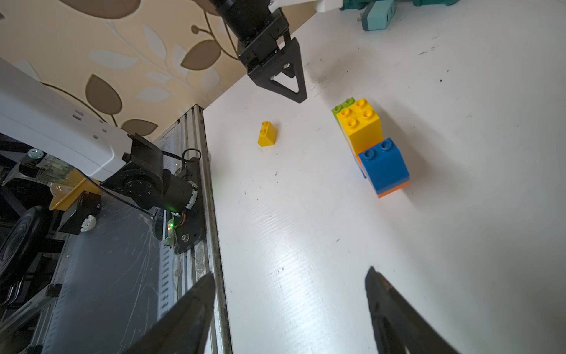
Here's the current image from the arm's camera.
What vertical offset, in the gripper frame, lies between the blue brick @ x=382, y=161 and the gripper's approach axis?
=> Up by 0.018 m
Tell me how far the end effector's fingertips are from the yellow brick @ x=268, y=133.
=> About 0.289 m
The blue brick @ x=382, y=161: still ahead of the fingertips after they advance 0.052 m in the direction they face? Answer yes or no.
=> Yes
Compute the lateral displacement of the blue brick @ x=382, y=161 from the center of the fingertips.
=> Right by 0.086 m
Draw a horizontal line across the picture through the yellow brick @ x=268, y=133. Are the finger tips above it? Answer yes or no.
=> No
